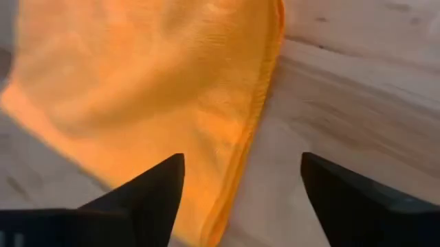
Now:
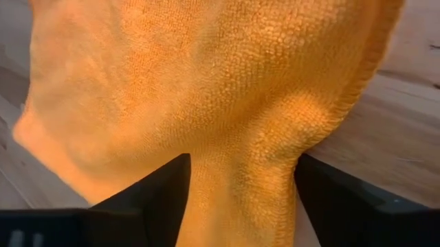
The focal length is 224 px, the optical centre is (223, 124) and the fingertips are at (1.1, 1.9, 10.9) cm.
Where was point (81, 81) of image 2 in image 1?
[65, 53]
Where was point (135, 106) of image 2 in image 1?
[112, 71]
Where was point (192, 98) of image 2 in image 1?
[160, 61]
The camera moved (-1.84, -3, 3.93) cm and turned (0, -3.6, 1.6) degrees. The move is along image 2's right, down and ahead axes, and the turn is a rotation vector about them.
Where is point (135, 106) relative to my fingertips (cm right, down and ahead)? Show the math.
In image 1: (112, 71)
Lens distortion: small
Without the rotation = (112, 71) rotated by (0, 3.6, -1.6) degrees = (128, 75)
Parallax in y = 75 - 106 = -31 px
Pixels from centre = 75 - 124 = -49 px
Depth = (focal length * move down - pixels from centre * move ahead) / parallax = (224 * (-3) - (-49) * 3.93) / (-31) = (-672 - (-192.57)) / (-31) = -479.43 / (-31) = 15.5 cm
Right of the camera = (x - centre x) * depth / focal length = (135 - 223) * 15.5 / 224 = -6.1 cm
Down from the camera = (y - centre y) * depth / focal length = (106 - 124) * 15.5 / 224 = -1.2 cm
From the fingertips = (right, down, depth) - fingertips = (-6.1, -1.2, 15.5) - (1.1, 1.9, 10.9) = (-7.2, -3.1, 4.6) cm
If I closed now, would that point be between the fingertips? no
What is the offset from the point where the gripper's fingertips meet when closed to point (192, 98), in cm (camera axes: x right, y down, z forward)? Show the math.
In image 1: (160, 61)
Lens distortion: small
Without the rotation = (160, 61) rotated by (0, 3.6, -1.6) degrees = (173, 64)
Parallax in y = 64 - 98 = -34 px
Pixels from centre = 64 - 124 = -60 px
Depth = (focal length * move down - pixels from centre * move ahead) / parallax = (224 * (-3) - (-60) * 3.93) / (-34) = (-672 - (-235.8)) / (-34) = -436.2 / (-34) = 12.8 cm
Right of the camera = (x - centre x) * depth / focal length = (192 - 223) * 12.8 / 224 = -1.8 cm
Down from the camera = (y - centre y) * depth / focal length = (98 - 124) * 12.8 / 224 = -1.5 cm
From the fingertips = (right, down, depth) - fingertips = (-1.8, -1.5, 12.8) - (1.1, 1.9, 10.9) = (-2.9, -3.4, 1.9) cm
If I closed now, would that point be between the fingertips? no
